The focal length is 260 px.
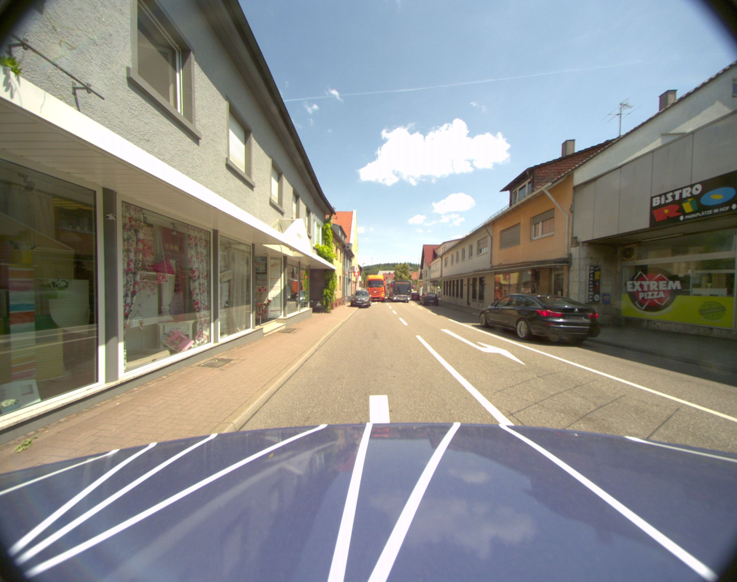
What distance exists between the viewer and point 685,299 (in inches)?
340

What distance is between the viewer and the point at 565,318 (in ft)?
22.6

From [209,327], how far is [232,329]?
4.69 ft

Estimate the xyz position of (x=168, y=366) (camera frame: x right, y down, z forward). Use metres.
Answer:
(-3.30, 1.19, 4.24)

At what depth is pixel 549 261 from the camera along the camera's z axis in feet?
42.7

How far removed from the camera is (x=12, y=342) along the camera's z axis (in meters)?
2.71

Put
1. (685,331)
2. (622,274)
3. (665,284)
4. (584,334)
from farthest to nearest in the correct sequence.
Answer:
1. (622,274)
2. (665,284)
3. (685,331)
4. (584,334)

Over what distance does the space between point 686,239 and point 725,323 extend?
9.28 ft

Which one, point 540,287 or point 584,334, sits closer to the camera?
point 584,334

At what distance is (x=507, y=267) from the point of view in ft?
56.3

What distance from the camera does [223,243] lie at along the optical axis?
5.90 m

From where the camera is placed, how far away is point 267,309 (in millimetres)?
9780

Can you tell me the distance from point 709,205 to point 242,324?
42.6ft

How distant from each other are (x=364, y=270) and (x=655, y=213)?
58858 millimetres

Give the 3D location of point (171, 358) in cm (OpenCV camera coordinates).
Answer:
(-364, 117, 474)

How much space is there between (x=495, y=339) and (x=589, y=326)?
274cm

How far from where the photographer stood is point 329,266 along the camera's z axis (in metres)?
14.7

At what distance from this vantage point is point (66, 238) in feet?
43.2

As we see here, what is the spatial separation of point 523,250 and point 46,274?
17.9 metres

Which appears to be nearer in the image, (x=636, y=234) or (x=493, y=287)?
(x=636, y=234)

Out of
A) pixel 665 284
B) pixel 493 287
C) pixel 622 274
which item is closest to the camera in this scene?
pixel 665 284

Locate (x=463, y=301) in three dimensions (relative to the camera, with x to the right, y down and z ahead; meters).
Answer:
(9.75, 0.84, 26.84)

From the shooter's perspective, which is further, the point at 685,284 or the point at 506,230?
the point at 506,230
